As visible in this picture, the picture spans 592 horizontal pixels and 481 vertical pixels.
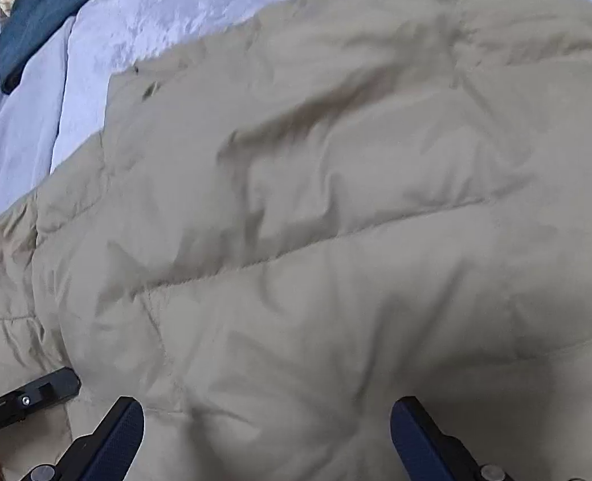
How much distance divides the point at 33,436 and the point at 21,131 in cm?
39.9

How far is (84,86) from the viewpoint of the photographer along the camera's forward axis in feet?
1.084

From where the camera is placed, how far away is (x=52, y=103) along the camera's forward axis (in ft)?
1.150

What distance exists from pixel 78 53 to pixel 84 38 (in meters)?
0.026

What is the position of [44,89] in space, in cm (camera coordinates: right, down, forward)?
(-33.0, -23.0, 36.0)

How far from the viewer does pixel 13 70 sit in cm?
39.5

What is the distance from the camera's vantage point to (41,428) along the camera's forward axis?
0.540ft

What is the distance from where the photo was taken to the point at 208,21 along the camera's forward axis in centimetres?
26.4

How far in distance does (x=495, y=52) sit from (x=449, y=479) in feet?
0.644

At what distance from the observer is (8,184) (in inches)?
13.27

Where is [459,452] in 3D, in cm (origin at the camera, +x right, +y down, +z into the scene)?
(4.5, 5.3, 7.3)

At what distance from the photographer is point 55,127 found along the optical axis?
0.340 m

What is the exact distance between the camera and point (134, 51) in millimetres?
302

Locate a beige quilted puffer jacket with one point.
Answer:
[360, 237]
